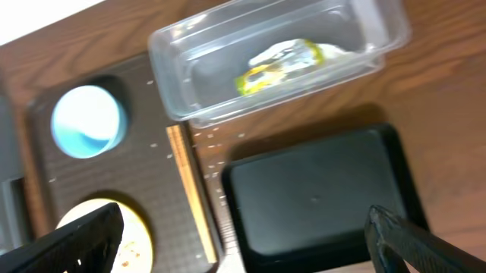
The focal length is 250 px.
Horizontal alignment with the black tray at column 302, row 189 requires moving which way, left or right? right
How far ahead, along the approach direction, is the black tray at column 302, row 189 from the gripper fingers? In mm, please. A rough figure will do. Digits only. 252
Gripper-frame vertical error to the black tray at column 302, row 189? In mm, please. down by 173
